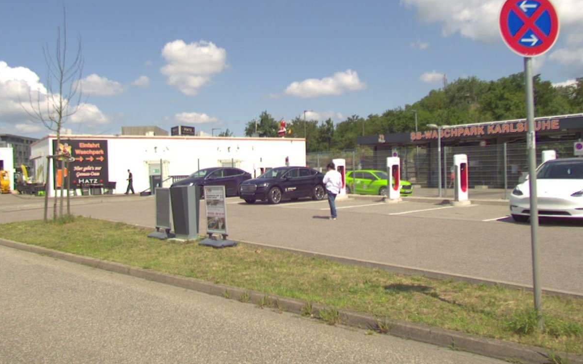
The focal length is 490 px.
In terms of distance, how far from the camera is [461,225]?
43.1 feet

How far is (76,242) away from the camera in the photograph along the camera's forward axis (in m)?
10.9

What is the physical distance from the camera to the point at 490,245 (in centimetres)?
996

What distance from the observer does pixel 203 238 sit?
1066 centimetres

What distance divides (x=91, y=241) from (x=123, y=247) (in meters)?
1.58

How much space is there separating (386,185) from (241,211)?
8.87 meters

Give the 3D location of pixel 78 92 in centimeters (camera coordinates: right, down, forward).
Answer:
(-588, -239, 1297)

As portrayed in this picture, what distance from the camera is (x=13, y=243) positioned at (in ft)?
37.0

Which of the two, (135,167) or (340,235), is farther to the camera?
(135,167)

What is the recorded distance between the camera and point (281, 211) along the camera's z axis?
1904 centimetres

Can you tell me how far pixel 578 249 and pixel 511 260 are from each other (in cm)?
204

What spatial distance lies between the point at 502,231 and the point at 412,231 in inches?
77.8

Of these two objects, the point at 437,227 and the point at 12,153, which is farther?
the point at 12,153

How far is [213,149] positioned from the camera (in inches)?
1631

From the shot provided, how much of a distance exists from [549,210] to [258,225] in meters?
7.42

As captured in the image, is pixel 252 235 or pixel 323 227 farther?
pixel 323 227

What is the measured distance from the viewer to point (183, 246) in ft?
32.1

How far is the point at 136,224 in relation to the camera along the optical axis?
15.4 m

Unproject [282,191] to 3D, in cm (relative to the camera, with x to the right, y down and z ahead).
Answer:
(-42, 40, 2110)

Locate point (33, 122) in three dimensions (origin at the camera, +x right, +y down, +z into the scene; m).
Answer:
(-7.00, -1.57, 12.63)

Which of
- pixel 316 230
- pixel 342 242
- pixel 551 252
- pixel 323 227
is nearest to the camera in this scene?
pixel 551 252

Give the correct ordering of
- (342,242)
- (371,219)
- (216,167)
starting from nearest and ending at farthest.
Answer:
1. (342,242)
2. (371,219)
3. (216,167)

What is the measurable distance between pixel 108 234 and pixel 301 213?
7341 mm
